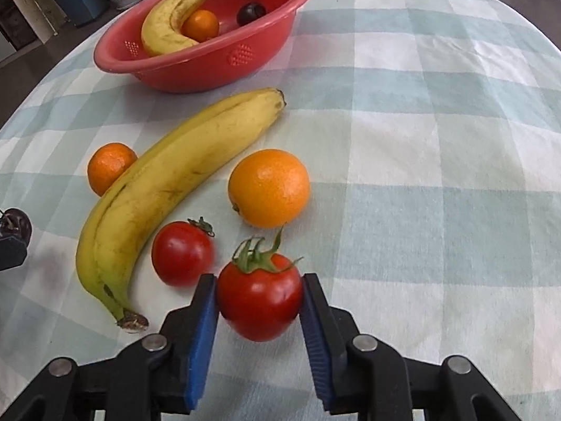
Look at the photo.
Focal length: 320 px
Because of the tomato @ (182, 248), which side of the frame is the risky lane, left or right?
left

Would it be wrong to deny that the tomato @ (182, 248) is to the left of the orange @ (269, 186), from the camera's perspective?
yes

